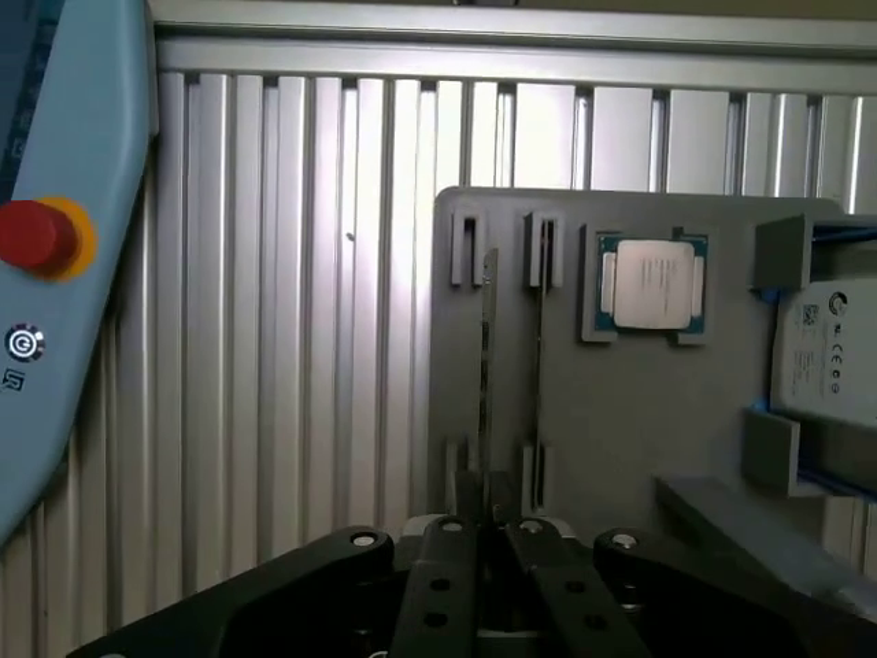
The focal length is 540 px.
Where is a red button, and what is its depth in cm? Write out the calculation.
Location: (37, 236)
Opposite edges: (39, 203), (39, 274)
Span in the image = 274 - 203 = 71 px
Real span ≈ 3.0 cm
Depth = focal length · real span / span in the image = 540 · 3.0 / 71 = 22.8 cm
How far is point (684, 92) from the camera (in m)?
0.274
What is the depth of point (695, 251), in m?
0.259
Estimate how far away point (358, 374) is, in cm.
28.0
